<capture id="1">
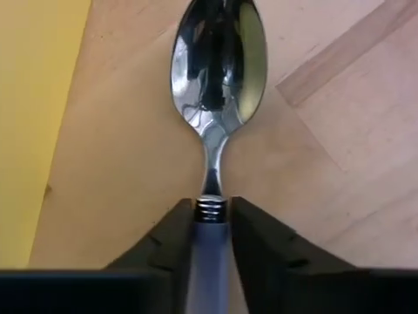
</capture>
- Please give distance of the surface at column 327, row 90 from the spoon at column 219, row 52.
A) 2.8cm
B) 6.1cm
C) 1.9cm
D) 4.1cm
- D)
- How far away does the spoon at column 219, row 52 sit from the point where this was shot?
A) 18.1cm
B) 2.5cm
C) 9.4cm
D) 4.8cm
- C)
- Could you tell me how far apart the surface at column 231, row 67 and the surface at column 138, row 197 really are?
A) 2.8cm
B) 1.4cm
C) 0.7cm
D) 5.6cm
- D)
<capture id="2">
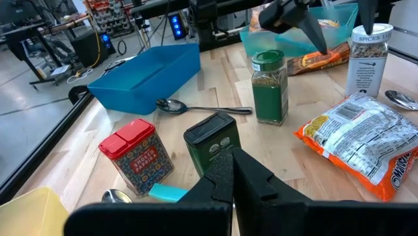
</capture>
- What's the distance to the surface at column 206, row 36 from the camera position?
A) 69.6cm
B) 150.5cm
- A)
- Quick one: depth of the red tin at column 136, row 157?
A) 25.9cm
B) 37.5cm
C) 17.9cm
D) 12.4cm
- A)
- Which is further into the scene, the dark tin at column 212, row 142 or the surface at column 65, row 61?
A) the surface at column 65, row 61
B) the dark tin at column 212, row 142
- A)
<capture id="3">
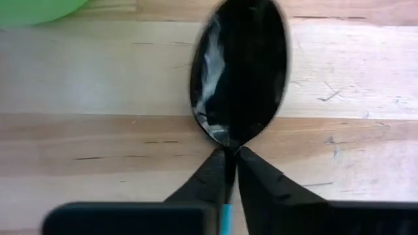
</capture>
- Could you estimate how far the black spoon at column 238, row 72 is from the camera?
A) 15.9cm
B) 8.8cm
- B)
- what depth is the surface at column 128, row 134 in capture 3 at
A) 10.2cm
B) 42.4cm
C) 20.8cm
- A)
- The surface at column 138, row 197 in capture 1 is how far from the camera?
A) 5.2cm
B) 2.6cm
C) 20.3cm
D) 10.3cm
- D)
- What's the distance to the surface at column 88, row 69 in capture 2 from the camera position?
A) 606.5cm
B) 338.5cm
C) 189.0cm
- B)
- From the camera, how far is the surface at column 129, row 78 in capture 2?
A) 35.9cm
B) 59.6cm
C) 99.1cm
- B)
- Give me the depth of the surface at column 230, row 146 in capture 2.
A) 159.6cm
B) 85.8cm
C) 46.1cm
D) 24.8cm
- D)
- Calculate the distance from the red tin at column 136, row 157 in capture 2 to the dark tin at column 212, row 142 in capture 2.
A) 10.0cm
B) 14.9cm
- A)
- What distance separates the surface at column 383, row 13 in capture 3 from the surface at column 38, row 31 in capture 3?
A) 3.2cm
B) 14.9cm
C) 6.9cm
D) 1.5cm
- B)
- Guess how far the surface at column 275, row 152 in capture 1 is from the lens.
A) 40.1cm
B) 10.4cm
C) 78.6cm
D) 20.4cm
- B)
